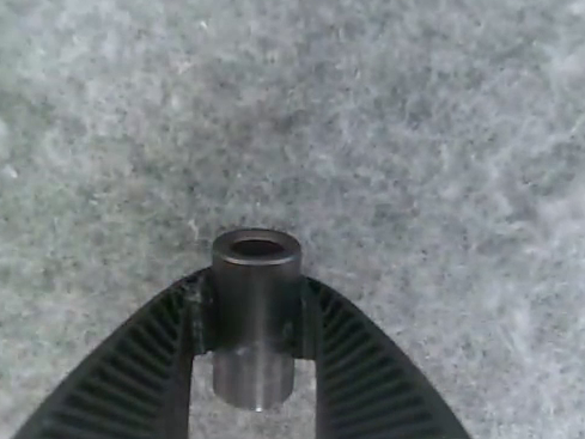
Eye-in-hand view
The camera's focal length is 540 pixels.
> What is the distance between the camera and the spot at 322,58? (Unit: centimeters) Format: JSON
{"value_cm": 11.7}
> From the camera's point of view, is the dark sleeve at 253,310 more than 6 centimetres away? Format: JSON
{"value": true}
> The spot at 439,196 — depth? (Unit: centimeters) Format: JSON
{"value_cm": 12.5}
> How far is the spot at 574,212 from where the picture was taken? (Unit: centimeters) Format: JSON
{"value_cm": 12.5}
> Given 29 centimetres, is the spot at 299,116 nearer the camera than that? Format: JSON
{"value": true}
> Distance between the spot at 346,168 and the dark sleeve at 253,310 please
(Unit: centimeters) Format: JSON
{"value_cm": 3.9}
